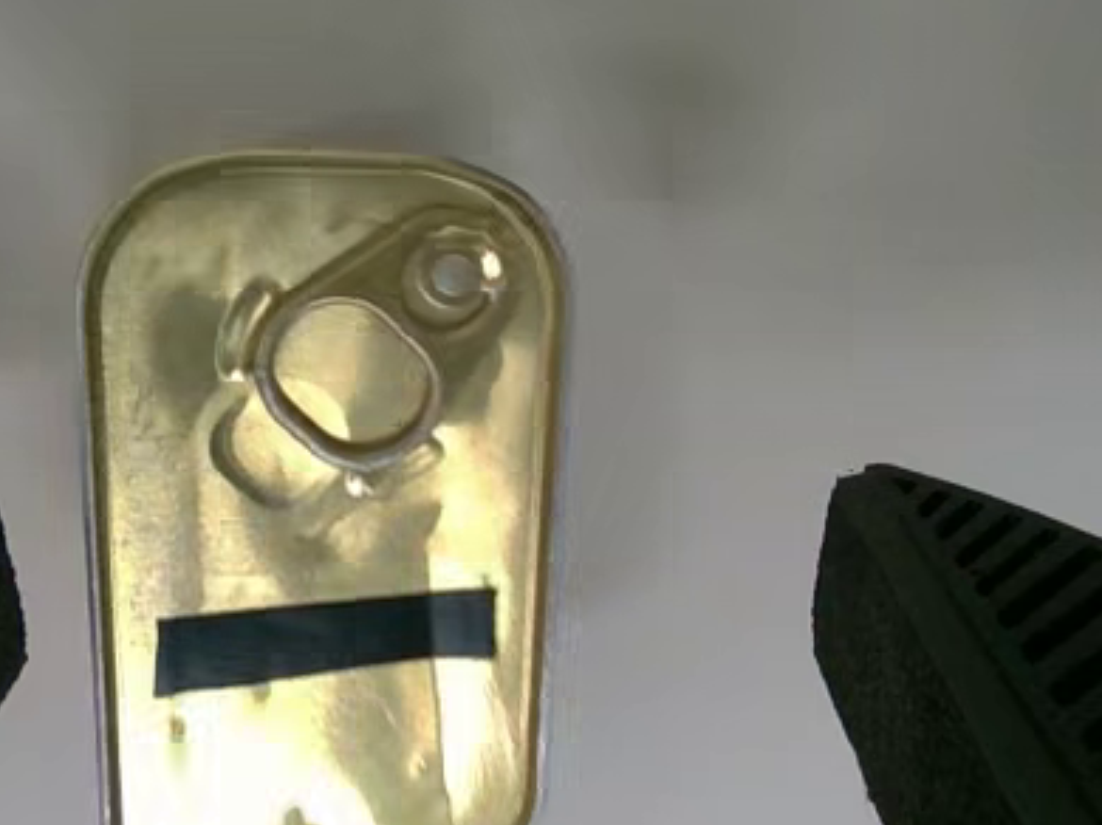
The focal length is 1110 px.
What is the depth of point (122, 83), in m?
0.164
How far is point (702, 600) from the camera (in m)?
0.221
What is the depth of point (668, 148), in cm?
19.4
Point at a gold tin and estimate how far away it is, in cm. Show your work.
Pixel: (326, 329)
Edges: (94, 548), (546, 548)
Size in the image = 546 - 94 = 452 px
Real size ≈ 7.3 cm
Distance from the camera = focal length · real size / size in the image = 1110 · 7.3 / 452 = 17.9 cm
